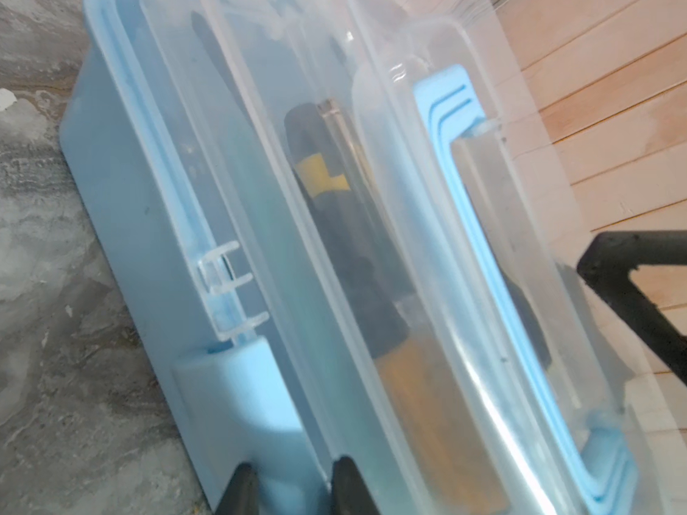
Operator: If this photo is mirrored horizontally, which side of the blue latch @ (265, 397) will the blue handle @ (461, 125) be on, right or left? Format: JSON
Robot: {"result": "left"}
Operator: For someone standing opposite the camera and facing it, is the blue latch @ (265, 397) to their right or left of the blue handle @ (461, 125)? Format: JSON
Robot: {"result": "right"}
